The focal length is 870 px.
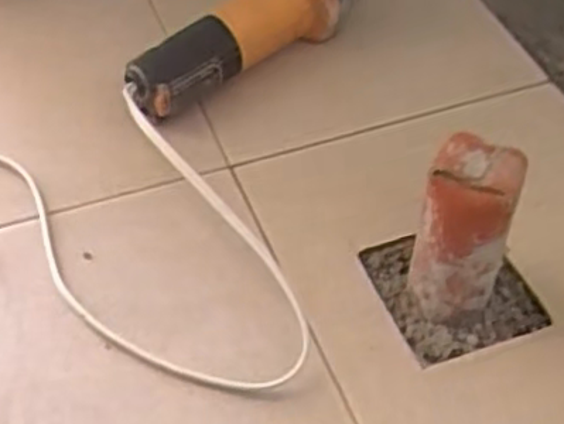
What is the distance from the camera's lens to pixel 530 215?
2.145ft

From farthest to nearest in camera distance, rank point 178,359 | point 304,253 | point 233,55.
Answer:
point 233,55 → point 304,253 → point 178,359

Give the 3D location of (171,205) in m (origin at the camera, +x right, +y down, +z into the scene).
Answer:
(-0.084, -0.005, 0.658)

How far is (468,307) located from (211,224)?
0.191m

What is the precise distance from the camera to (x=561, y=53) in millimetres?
812

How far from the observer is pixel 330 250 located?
2.090ft

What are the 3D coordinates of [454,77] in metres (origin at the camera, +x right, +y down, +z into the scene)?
(0.148, -0.116, 0.751)

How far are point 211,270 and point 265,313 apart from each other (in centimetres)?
5.2

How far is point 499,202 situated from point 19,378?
32.3 cm

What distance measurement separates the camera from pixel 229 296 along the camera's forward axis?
0.598 m

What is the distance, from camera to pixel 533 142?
2.315 ft

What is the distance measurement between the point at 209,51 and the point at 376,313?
10.11 inches

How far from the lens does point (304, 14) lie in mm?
728

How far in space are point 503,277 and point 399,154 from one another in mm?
134

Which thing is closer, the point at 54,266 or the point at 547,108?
the point at 54,266

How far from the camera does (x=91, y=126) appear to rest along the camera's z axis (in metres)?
0.698

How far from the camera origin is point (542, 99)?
0.746 m

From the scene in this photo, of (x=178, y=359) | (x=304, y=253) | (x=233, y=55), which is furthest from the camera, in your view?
(x=233, y=55)

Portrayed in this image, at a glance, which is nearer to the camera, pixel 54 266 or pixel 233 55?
pixel 54 266

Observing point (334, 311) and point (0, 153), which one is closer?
point (334, 311)

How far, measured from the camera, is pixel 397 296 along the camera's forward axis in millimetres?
616

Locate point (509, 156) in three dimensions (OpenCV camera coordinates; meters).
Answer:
(0.136, -0.034, 0.526)

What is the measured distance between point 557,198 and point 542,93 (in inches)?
4.90
